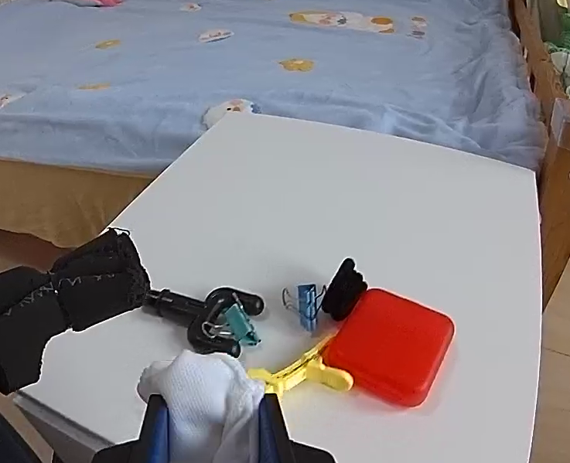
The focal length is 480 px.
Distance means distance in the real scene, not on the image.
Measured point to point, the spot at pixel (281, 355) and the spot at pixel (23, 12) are 1765 mm apart.
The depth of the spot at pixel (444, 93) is 757 mm.
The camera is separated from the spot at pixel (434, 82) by 799 mm.
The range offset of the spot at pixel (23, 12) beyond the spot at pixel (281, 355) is 1176 mm.
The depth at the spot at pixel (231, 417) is 117 mm.
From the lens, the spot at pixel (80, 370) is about 271 mm away.
